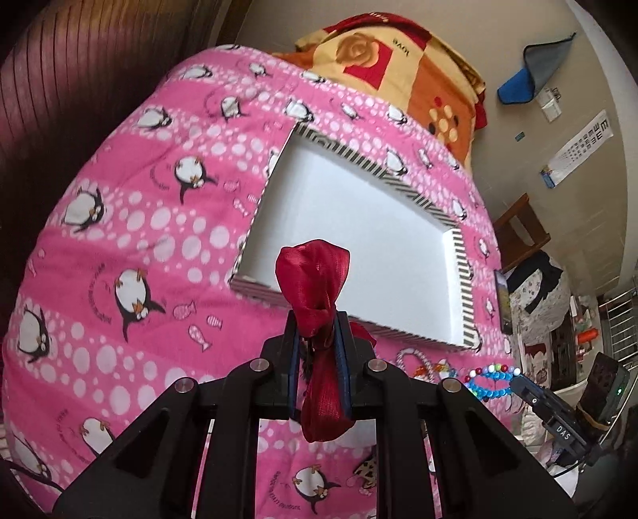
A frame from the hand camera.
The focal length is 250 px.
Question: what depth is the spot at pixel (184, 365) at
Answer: 16.3 centimetres.

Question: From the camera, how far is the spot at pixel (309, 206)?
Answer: 28.5 centimetres.

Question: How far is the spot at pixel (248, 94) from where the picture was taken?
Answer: 30.2 centimetres.

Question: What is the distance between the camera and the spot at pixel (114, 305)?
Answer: 15.0 centimetres.

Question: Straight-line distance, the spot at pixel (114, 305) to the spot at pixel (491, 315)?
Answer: 61.2 centimetres.

